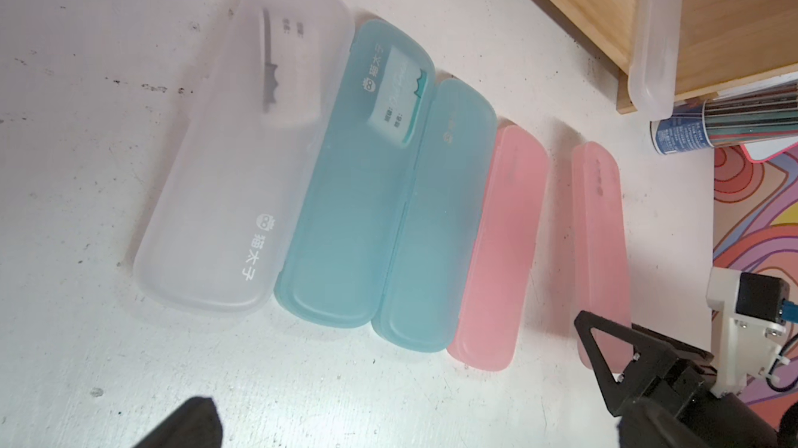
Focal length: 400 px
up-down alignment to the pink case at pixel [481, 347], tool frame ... 7.3 inches down
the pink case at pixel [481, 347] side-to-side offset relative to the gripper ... 1.8 inches to the right
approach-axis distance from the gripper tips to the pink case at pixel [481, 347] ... 7.8 inches
